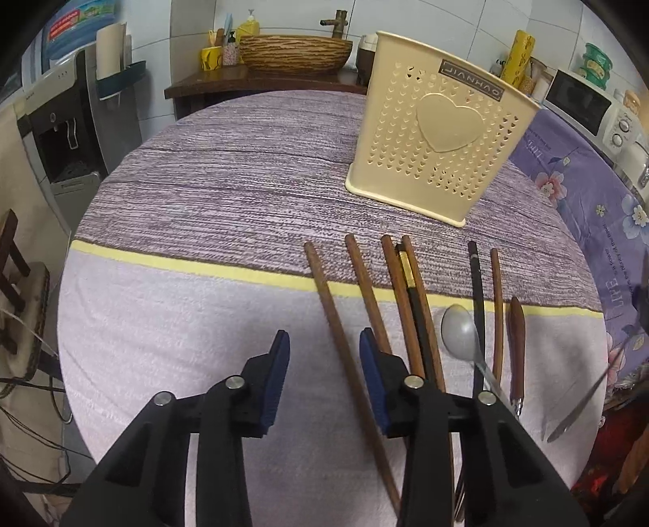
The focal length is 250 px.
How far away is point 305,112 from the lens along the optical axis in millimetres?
352

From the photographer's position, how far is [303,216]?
20.3cm

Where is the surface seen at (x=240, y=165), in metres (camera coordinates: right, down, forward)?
(-0.090, -0.113, 0.238)

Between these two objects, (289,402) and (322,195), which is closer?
(289,402)

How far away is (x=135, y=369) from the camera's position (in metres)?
0.112

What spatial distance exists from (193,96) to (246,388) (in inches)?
33.42

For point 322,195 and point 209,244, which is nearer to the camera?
point 209,244

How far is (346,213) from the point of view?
21.3 cm

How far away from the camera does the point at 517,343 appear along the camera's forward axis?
0.499 feet

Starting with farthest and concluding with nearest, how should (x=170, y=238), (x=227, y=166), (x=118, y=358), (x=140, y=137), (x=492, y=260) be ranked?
(x=140, y=137)
(x=227, y=166)
(x=492, y=260)
(x=170, y=238)
(x=118, y=358)

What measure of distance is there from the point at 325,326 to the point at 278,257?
0.062m

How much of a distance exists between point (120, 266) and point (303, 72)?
0.743 metres

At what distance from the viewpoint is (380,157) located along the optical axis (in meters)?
0.199

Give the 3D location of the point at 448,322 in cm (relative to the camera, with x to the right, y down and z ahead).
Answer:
(9.0, 3.7, 16.4)

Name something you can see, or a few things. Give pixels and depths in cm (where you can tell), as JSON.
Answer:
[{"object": "cream perforated utensil holder", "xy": [439, 137], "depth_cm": 16.4}, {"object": "round table", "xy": [202, 202], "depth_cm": 19.7}, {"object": "woven basin", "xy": [295, 52]}, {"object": "steel spoon", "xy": [460, 330], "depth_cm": 16.1}]

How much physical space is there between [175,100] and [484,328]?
38.51 inches

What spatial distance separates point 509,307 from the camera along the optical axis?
181 millimetres

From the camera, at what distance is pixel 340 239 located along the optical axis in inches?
7.66
